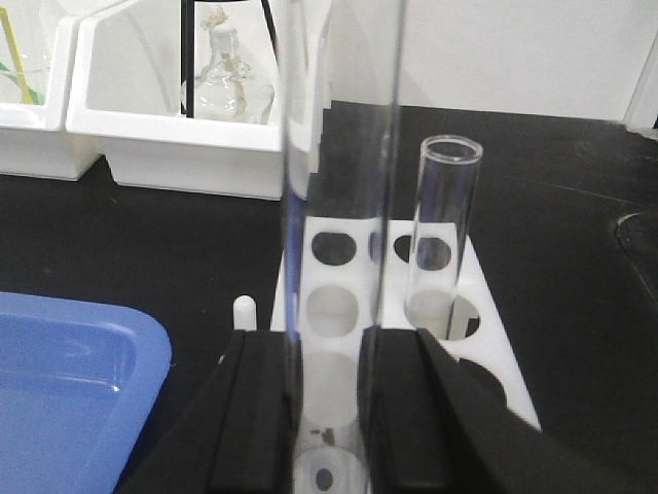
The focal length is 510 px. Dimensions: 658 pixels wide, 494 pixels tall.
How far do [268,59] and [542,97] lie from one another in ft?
0.99

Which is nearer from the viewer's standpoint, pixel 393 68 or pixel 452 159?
pixel 393 68

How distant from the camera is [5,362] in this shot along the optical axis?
10.20 inches

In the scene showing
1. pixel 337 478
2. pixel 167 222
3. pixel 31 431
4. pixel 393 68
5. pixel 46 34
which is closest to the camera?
pixel 393 68

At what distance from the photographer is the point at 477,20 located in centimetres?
51.7

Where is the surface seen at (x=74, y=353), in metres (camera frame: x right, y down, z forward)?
(-0.127, 0.060, 0.254)

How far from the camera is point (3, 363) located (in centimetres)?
25.9

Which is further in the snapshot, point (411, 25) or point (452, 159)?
point (411, 25)

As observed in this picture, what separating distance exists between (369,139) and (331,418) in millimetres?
59

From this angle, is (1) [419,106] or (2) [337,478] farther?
(1) [419,106]

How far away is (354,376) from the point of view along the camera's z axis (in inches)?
4.05

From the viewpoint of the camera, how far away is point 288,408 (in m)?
0.09

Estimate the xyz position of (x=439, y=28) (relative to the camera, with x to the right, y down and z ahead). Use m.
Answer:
(0.112, -0.210, 0.526)

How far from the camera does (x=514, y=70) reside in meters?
0.54

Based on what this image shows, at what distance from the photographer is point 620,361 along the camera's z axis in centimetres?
29.0

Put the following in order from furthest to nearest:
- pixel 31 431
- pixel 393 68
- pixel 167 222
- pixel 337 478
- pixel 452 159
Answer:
pixel 167 222, pixel 31 431, pixel 452 159, pixel 337 478, pixel 393 68

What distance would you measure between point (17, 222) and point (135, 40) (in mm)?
165

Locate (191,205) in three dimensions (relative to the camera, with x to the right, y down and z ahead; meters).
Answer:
(-0.109, -0.022, 0.402)

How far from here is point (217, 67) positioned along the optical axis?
0.42m

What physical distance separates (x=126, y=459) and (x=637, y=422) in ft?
0.79

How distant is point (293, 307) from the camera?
10.1 cm

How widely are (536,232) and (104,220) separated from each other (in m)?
0.33

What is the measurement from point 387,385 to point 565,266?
0.32 m
